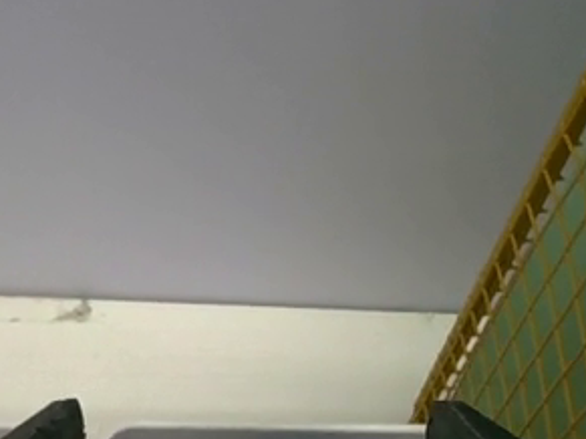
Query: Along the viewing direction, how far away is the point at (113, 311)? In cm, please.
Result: 37.3 centimetres
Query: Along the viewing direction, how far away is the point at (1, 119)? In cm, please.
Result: 28.7 centimetres
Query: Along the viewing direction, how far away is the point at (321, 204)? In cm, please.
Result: 32.6 centimetres
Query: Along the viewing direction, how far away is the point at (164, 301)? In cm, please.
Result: 37.7 centimetres
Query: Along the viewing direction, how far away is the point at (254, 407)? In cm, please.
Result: 34.9 centimetres
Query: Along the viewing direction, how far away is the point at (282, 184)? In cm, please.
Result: 31.7 centimetres
